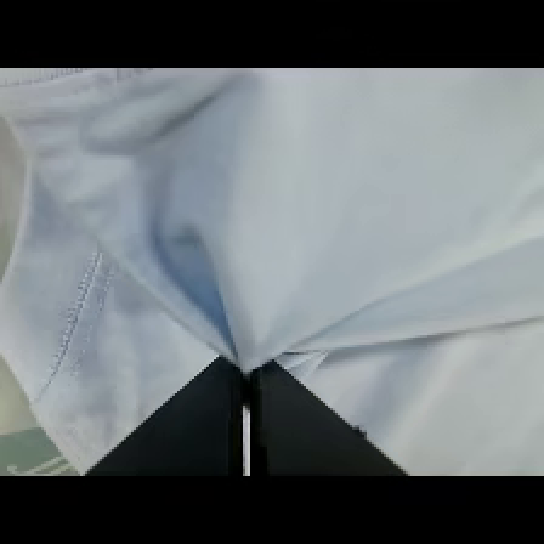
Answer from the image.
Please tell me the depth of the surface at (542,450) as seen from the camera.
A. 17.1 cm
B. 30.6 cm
B
